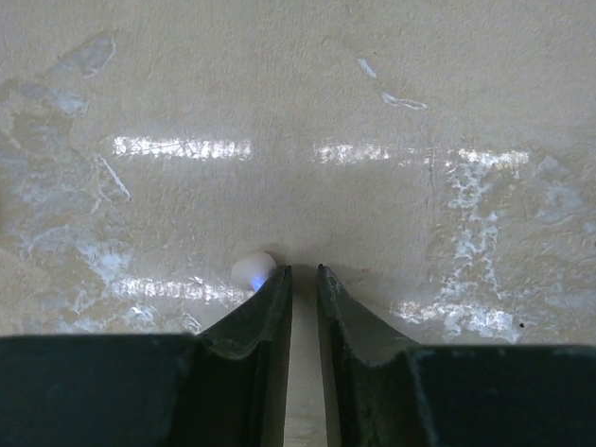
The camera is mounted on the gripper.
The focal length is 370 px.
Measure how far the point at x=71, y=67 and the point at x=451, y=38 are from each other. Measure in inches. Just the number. 6.1
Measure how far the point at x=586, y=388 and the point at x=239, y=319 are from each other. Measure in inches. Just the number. 2.8
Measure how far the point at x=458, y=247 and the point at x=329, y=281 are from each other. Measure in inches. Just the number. 2.2
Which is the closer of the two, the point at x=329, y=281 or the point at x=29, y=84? point at x=329, y=281
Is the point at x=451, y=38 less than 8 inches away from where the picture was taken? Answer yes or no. Yes
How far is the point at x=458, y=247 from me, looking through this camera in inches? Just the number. 5.6
